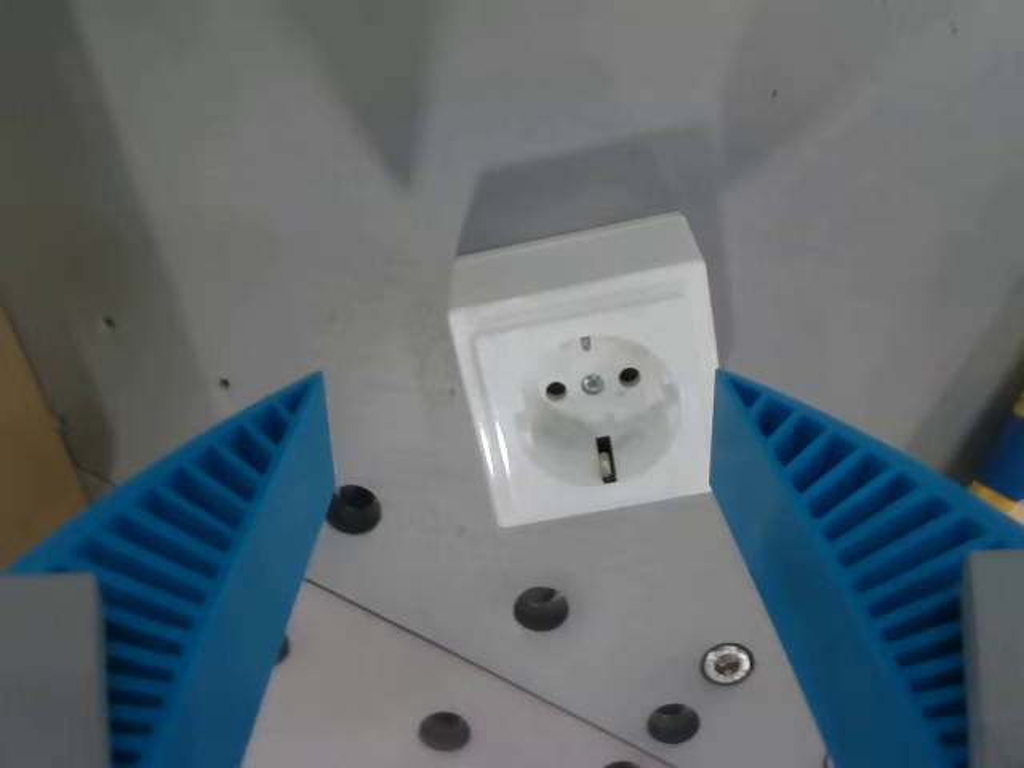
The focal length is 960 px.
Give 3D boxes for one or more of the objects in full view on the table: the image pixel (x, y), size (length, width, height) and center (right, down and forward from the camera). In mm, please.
- white power socket: [588, 360]; [60, 60, 52]; [20, -6, 254] mm

